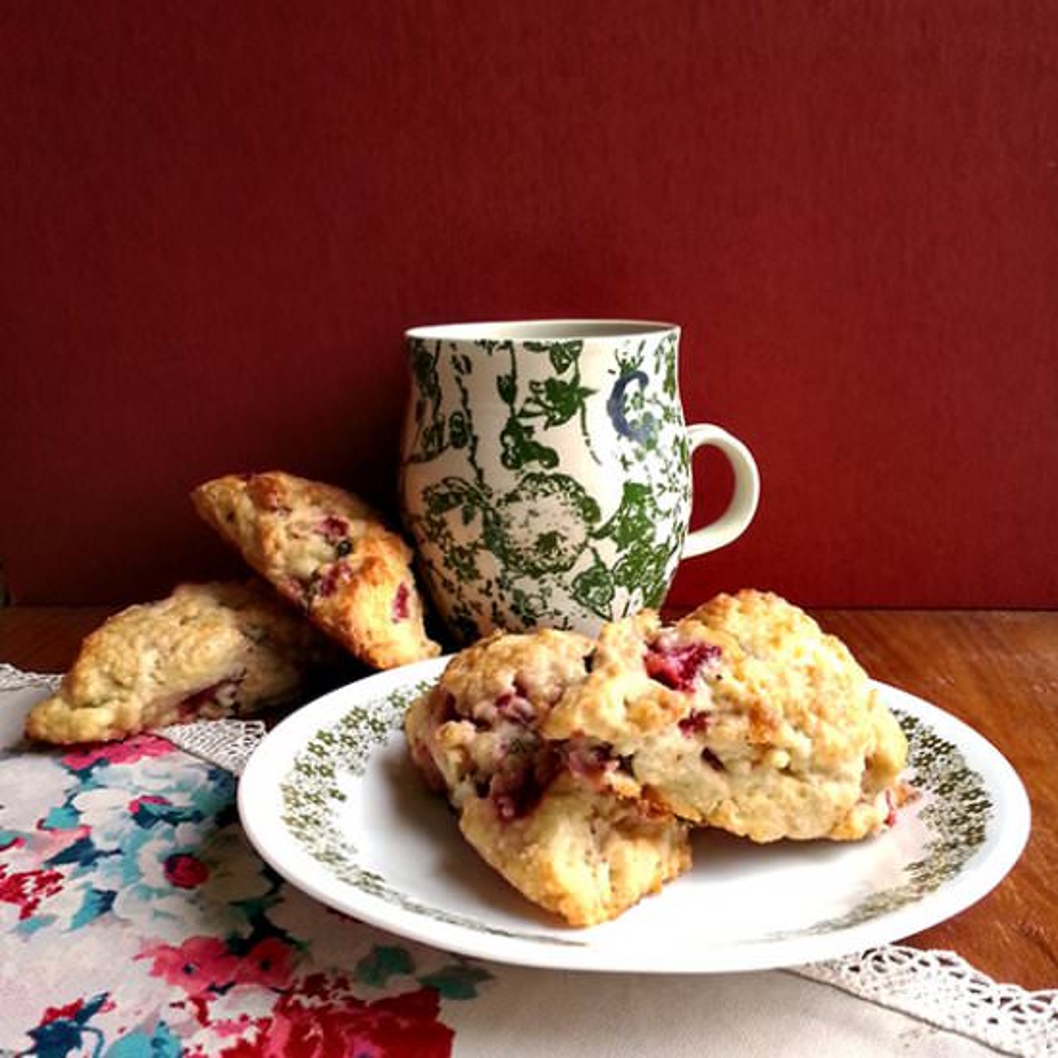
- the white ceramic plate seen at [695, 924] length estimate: 0.170 meters
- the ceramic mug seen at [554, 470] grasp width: 0.101 meters
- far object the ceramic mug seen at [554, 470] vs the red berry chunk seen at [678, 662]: the ceramic mug
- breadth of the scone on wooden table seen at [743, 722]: 0.071 meters
